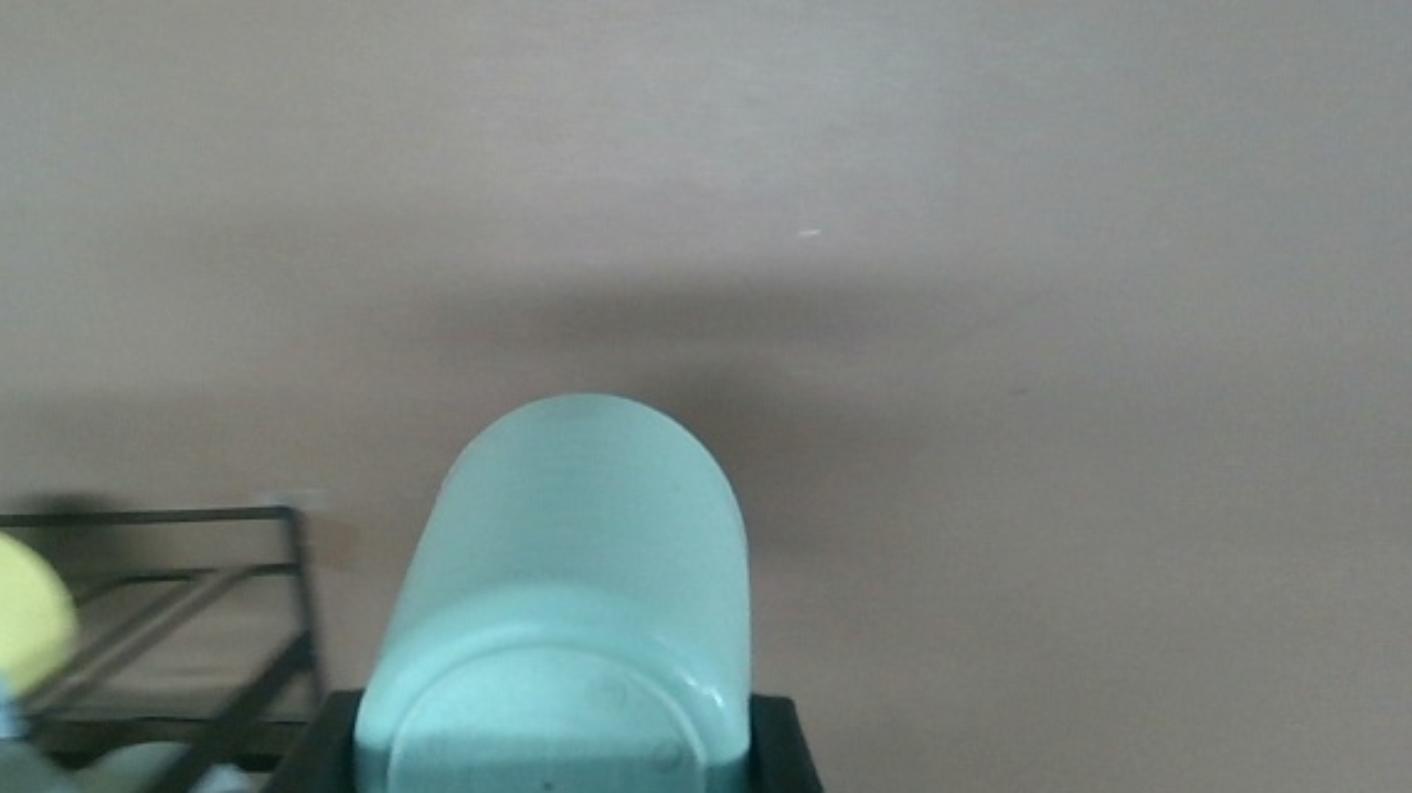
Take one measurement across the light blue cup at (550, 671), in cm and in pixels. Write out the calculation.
Physical span ~ 5.3 cm
Endpoints: (375, 671), (747, 671)
Span in the image = 747 - 375 = 372 px
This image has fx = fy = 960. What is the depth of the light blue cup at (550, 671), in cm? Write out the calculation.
Distance = focal length * physical span / span in the image = 960 * 5.3 / 372 = 13.7 cm
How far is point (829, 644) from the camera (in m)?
0.43
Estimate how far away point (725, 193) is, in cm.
39.3
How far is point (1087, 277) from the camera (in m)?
0.39
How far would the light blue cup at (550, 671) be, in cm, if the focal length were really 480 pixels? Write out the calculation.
Distance = focal length * physical span / span in the image = 480 * 5.3 / 372 = 6.8 cm
